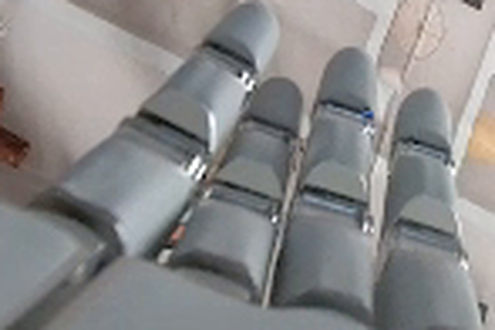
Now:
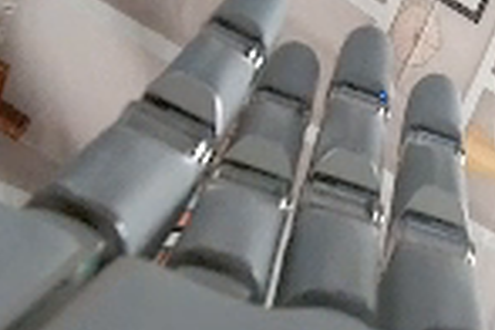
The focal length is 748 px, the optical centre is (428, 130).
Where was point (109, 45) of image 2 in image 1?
[104, 60]
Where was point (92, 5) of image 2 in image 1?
[84, 20]
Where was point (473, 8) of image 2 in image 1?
out of view
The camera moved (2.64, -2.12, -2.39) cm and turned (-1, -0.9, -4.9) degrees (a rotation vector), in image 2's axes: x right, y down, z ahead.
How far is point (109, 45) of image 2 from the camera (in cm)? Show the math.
In image 1: (104, 60)
Lens distortion: small, but non-square pixels can throw off triangulation
Estimated depth ≈ 73.6 cm
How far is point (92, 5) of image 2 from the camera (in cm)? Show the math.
In image 1: (84, 20)
Lens distortion: small, but non-square pixels can throw off triangulation
Estimated depth ≈ 72.9 cm
